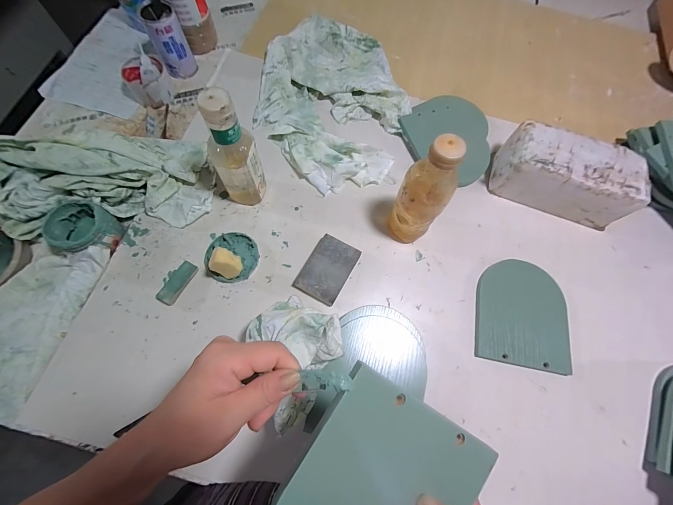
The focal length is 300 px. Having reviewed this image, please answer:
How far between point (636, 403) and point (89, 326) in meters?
0.831

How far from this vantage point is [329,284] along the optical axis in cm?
46.4

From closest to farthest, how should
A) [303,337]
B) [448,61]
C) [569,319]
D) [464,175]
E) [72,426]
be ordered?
[303,337]
[72,426]
[569,319]
[464,175]
[448,61]

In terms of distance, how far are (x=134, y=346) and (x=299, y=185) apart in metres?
0.364

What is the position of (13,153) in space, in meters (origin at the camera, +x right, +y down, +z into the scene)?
(-0.459, -0.141, 0.421)

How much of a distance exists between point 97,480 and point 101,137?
0.469 m

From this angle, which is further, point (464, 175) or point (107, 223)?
point (464, 175)

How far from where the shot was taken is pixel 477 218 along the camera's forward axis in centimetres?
55.1

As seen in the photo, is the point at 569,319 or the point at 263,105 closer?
the point at 569,319

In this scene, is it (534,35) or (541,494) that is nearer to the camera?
(541,494)

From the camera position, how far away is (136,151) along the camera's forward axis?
470 mm

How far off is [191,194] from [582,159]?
65.9 cm

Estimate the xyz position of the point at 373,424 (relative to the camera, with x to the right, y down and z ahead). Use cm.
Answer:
(2.8, 13.1, 22.5)

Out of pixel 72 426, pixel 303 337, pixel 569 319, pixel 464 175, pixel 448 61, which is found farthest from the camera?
pixel 448 61

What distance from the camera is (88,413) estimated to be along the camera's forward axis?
1.406 ft

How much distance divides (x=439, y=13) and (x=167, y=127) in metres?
0.709

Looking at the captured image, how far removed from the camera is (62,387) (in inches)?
16.07

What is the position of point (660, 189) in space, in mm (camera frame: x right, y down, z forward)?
(596, -115, 544)

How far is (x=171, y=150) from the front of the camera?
0.536 m

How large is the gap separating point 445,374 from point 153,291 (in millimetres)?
467

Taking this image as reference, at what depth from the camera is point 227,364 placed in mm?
205

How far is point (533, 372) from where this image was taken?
0.454 metres

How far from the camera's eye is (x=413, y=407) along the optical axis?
9.13 inches
